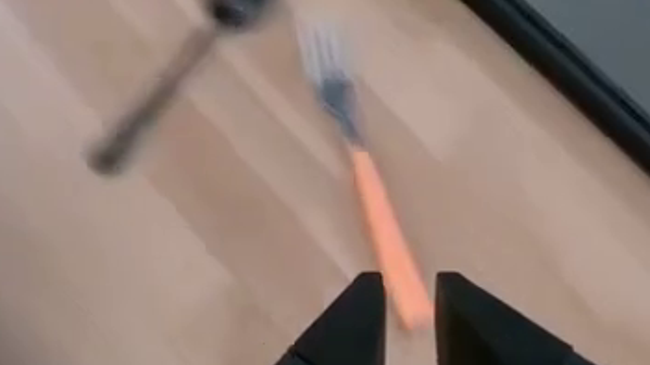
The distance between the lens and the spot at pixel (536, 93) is three hundred seventy-six millimetres.
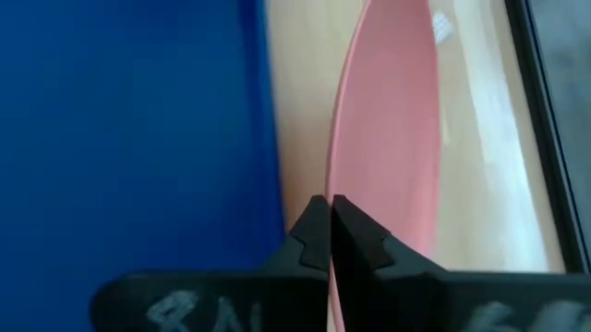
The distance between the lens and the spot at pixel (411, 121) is one hundred seventy-six millimetres.
